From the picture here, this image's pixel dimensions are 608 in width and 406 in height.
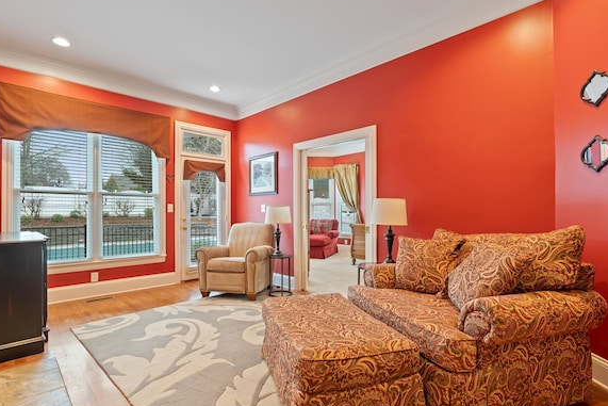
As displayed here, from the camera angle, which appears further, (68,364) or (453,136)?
(453,136)

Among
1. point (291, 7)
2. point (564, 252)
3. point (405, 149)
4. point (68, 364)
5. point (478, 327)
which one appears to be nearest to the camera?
point (478, 327)

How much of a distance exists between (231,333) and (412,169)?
2.31 metres

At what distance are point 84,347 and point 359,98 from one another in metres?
3.56

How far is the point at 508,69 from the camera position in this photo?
2.52m

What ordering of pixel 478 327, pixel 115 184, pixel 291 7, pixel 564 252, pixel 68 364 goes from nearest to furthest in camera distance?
1. pixel 478 327
2. pixel 564 252
3. pixel 68 364
4. pixel 291 7
5. pixel 115 184

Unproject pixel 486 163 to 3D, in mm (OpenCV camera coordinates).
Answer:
(1528, -328, 2603)

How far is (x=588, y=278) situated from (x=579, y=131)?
3.30 ft

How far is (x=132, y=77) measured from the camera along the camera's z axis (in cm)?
402

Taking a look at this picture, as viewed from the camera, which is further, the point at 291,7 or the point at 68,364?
the point at 291,7

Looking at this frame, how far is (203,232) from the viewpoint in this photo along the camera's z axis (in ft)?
16.3

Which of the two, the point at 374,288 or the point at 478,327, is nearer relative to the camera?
the point at 478,327

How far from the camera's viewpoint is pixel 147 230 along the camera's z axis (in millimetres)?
4329

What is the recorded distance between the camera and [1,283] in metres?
2.12

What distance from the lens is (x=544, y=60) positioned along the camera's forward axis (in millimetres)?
2345

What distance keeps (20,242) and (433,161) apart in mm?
3461

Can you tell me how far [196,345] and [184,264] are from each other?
97.1 inches

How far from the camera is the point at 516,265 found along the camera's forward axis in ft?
5.50

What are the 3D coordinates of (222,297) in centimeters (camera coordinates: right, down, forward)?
(-103, 119, 374)

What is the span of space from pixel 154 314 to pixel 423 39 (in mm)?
3832

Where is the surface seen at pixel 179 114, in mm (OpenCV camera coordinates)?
(-1906, -1344, 4628)

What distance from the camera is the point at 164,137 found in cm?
440

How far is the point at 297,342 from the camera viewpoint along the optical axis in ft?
4.63
